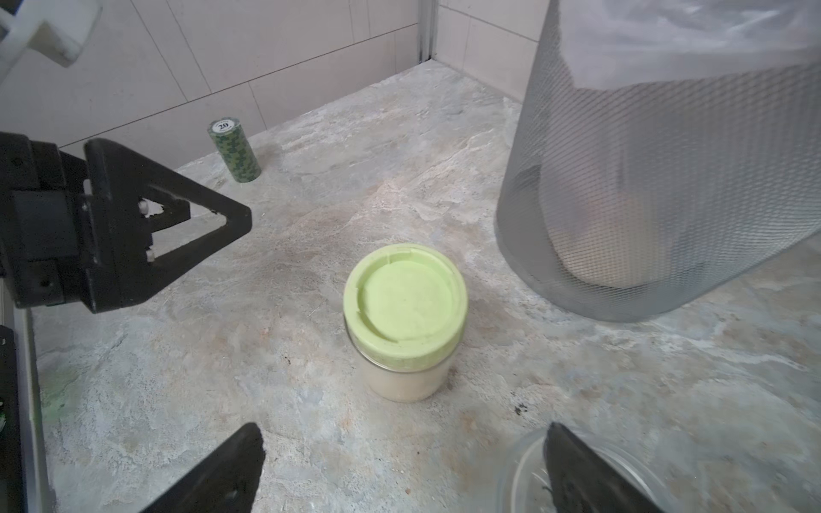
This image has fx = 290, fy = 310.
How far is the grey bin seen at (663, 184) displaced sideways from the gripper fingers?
Right 16.7 centimetres.
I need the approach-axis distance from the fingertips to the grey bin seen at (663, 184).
12.6 centimetres.
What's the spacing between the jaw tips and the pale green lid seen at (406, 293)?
10.4 centimetres.
